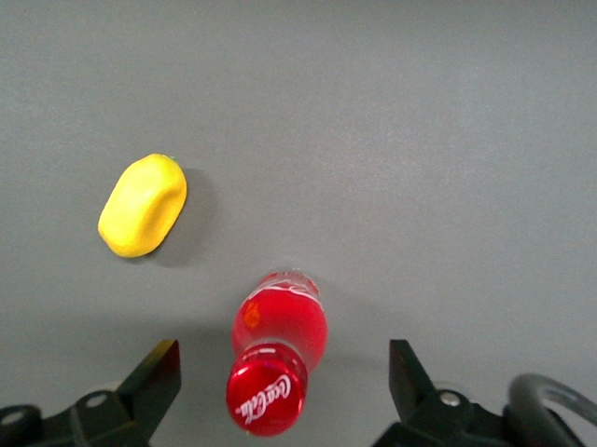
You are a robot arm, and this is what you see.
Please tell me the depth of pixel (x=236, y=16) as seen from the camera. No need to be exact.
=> 304 millimeters.
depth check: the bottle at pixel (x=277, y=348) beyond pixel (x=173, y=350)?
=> No.
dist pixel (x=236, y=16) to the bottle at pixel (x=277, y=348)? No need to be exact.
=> 294 millimeters.
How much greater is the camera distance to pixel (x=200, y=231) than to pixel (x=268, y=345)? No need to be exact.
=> 186 millimeters.
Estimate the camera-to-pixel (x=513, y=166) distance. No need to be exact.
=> 309 millimeters.
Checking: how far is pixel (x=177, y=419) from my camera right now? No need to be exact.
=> 292 millimeters.
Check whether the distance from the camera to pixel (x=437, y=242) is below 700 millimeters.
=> Yes.
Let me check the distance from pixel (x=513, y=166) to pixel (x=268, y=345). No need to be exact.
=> 290 millimeters.
